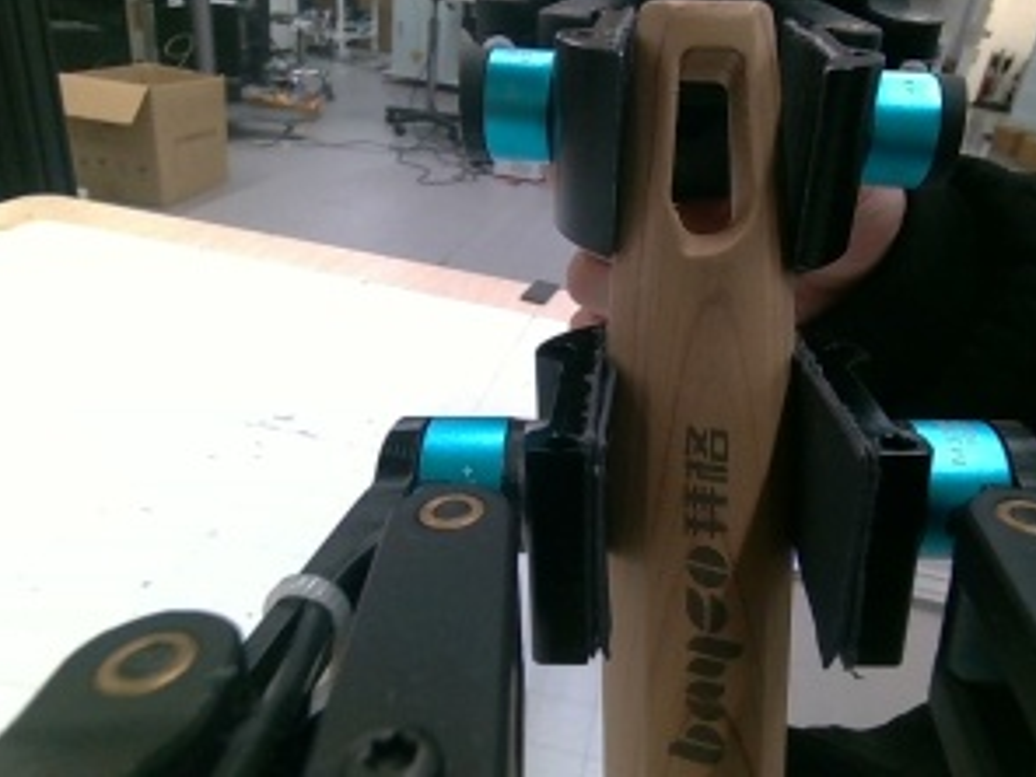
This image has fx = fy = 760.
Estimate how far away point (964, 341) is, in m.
0.252
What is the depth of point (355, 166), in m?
3.047
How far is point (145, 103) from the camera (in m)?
2.199
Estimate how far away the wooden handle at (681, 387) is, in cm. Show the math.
Real size ≈ 1.8 cm
Endpoints: (616, 387), (784, 389)
Apparent size = √((784 - 616)² + (389 - 387)²) = 168 px
Distance = focal length · real size / apparent size = 760 · 1.8 / 168 = 8.1 cm
